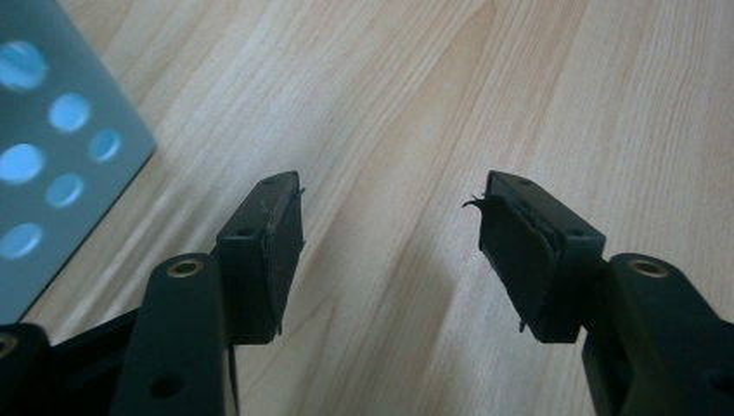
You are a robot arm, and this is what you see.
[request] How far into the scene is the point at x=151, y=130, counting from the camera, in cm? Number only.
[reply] 12.8
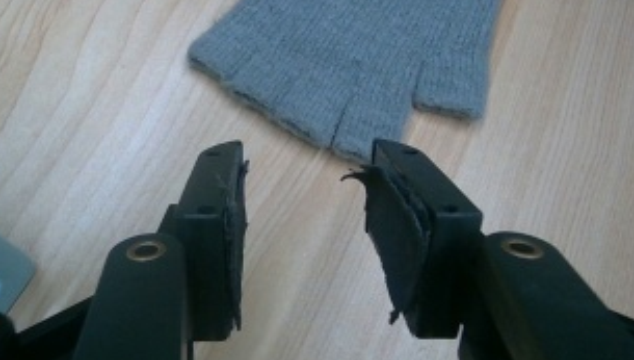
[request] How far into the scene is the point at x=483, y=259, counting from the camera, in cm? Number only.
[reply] 7.7
